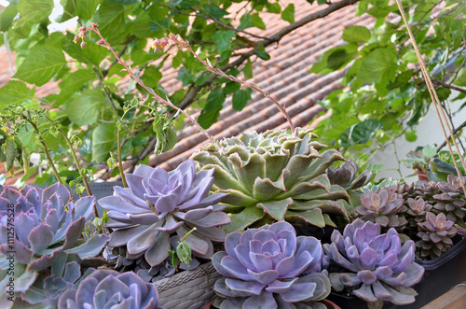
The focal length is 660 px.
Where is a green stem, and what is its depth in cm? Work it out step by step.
Location: (45, 149)
Edge pixels: (24, 116), (61, 184)
Size in the image = √((61 − 24)² + (184 − 116)²) = 77 px
Real size ≈ 10.4 cm
Distance from the camera = focal length × real size / size in the image = 660 × 10.4 / 77 = 89.1 cm
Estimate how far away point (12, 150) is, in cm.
86.2
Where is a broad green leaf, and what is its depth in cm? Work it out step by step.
Location: (41, 64)
Edge pixels: (18, 78), (61, 51)
Size in the image = √((61 − 18)² + (78 − 51)²) = 51 px
Real size ≈ 10.8 cm
Distance from the camera = focal length × real size / size in the image = 660 × 10.8 / 51 = 139.8 cm
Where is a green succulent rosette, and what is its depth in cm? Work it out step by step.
Location: (274, 177)
Edge pixels: (192, 157), (347, 194)
Size in the image = √((347 − 192)² + (194 − 157)²) = 159 px
Real size ≈ 21.3 cm
Distance from the camera = focal length × real size / size in the image = 660 × 21.3 / 159 = 88.4 cm
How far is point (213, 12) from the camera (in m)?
1.537
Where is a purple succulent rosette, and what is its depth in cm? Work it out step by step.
Location: (165, 212)
Edge pixels: (109, 217), (225, 205)
Size in the image = √((225 − 109)² + (217 − 205)²) = 117 px
Real size ≈ 13.8 cm
Distance from the camera = focal length × real size / size in the image = 660 × 13.8 / 117 = 77.8 cm
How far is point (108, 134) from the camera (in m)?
1.419
